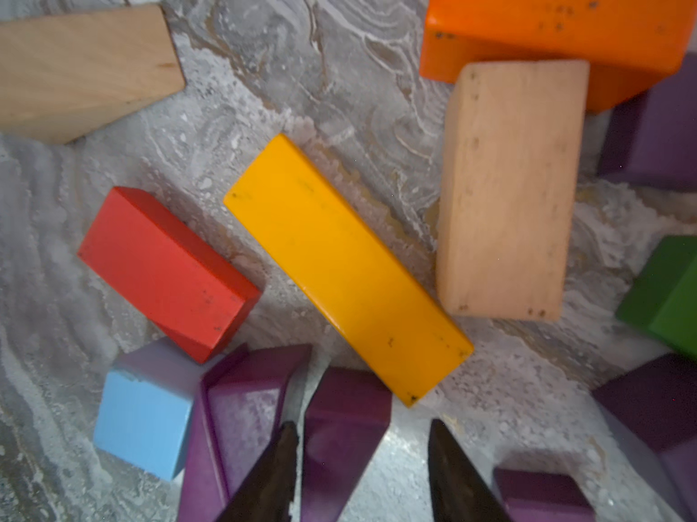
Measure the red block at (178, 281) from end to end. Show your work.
Actual size ~ 6.2 cm
Edge pixels: (99, 212), (234, 331)
Apparent size = sqrt((234 - 99)**2 + (331 - 212)**2) = 180 px
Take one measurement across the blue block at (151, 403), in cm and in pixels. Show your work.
Actual size ~ 3.0 cm
Edge pixels: (103, 389), (190, 415)
Apparent size = sqrt((190 - 103)**2 + (415 - 389)**2) = 91 px
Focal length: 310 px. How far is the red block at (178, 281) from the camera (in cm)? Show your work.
Distance = focal length * actual size / apparent size = 310 * 6.2 / 180 = 10.7 cm
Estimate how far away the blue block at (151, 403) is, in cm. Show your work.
Distance = focal length * actual size / apparent size = 310 * 3.0 / 91 = 10.2 cm
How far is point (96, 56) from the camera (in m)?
0.105
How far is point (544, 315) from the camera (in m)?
0.078
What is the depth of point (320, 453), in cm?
9.0
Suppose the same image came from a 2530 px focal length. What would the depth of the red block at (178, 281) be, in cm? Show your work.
Distance = focal length * actual size / apparent size = 2530 * 6.2 / 180 = 87.1 cm
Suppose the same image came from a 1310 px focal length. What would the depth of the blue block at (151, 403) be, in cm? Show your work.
Distance = focal length * actual size / apparent size = 1310 * 3.0 / 91 = 43.2 cm
